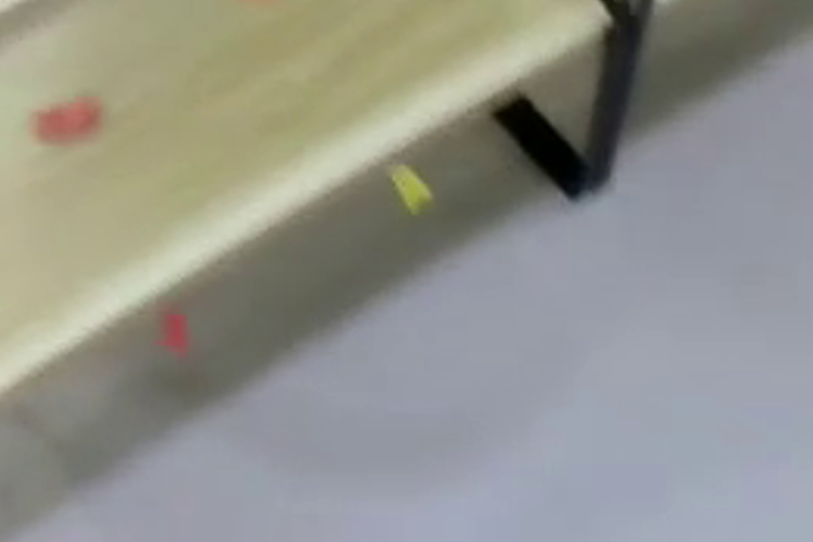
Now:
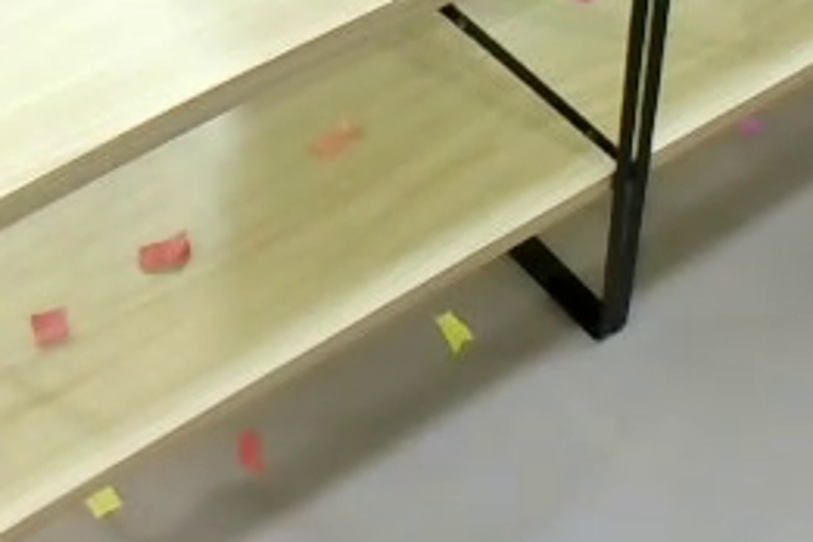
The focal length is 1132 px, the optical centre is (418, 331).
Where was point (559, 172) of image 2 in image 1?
[541, 22]
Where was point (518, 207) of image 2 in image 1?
[491, 64]
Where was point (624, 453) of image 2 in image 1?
[604, 337]
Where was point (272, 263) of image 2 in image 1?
[197, 132]
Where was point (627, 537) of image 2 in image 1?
[606, 437]
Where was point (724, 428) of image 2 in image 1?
[717, 311]
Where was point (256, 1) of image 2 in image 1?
out of view
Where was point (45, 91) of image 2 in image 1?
out of view
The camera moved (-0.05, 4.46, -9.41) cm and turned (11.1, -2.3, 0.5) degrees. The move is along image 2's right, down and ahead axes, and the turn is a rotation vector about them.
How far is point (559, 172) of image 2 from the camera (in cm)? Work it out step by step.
In image 1: (541, 22)
Lens distortion: too large to triangulate
Estimated depth ≈ 61.2 cm
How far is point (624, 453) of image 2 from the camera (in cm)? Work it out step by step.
In image 1: (604, 337)
Lens distortion: small
Without the rotation = (604, 337) rotated by (-11.1, 2.3, -0.5) degrees = (656, 558)
Shift in y = 558 − 453 = 105 px
Pixels from centre = 558 − 331 = 227 px
Depth = (focal length × move down − pixels from centre × move ahead) ÷ shift = (1132 × 4.46 − 227 × (-9.41)) ÷ 105 = (5048.72 − (-2136.07)) ÷ 105 = 7184.79 ÷ 105 = 68.4 cm
